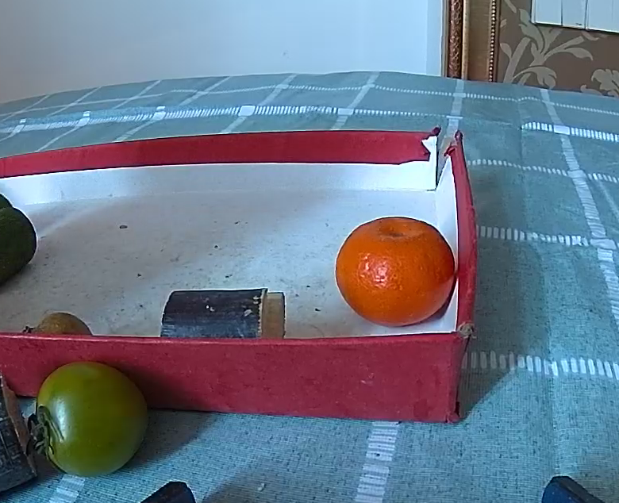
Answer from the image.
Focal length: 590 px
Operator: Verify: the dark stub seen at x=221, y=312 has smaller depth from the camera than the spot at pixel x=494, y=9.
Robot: Yes.
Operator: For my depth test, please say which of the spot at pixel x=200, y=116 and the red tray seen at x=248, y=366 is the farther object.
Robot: I'd go with the spot at pixel x=200, y=116.
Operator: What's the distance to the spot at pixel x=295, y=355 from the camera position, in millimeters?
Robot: It's 168 millimeters away.
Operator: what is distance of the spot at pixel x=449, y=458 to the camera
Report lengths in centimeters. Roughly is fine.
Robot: It's 16 centimeters away.
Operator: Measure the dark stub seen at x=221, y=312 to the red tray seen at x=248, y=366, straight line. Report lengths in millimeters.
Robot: Estimated: 20 millimeters.
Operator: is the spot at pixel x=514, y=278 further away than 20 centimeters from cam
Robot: Yes.
